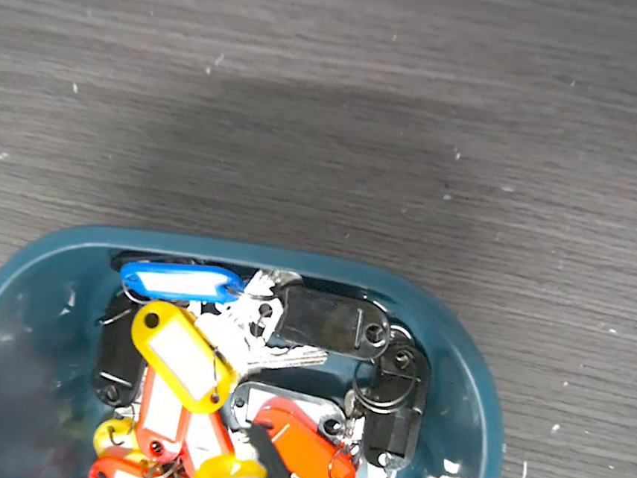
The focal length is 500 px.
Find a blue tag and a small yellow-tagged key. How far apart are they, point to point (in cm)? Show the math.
Blue tag: at (158, 280), depth ≈ 18.0 cm
Small yellow-tagged key: at (173, 345), depth ≈ 19.2 cm
Offset across the image ≈ 2.3 cm
Depth offset = 19.2 − 18.0 = 1.2 cm
Distance = √(offset across the image² + depth offset²) = √(2.3² + 1.2²) = 2.6 cm
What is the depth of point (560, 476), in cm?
20.2
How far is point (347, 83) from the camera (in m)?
0.188
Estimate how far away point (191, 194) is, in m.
0.206
